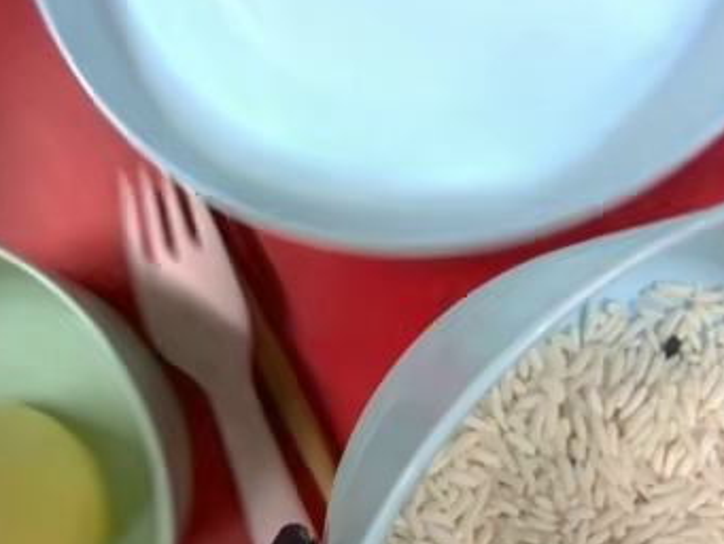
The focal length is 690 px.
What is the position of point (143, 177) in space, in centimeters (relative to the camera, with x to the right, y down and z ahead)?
(-5.4, -2.3, 16.9)

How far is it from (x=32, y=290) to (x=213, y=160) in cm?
5.8

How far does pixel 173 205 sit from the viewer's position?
0.16m

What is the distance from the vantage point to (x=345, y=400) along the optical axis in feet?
0.56

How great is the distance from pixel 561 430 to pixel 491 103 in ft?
0.25

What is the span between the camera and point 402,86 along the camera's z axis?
0.17m

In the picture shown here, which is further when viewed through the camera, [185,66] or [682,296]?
[185,66]

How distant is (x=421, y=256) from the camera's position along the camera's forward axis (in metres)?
0.17

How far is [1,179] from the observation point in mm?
179

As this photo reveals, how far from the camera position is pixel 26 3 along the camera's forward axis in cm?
17.8

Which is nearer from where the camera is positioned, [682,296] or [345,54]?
[682,296]

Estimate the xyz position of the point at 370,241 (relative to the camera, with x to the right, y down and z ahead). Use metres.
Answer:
(0.002, -0.007, 0.153)

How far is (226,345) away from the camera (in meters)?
0.16

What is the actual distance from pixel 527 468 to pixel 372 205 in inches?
2.69

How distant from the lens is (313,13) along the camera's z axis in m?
0.17

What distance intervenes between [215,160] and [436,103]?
5.4 cm
